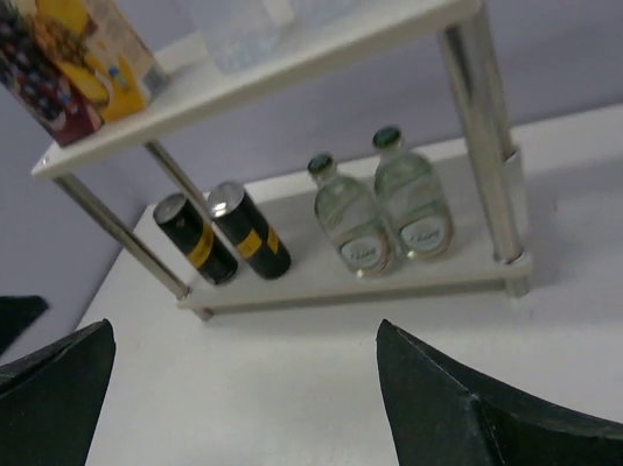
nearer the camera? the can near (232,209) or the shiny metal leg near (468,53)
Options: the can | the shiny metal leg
the shiny metal leg
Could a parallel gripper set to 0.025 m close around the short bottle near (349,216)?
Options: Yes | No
No
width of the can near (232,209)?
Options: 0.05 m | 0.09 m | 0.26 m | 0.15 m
0.05 m
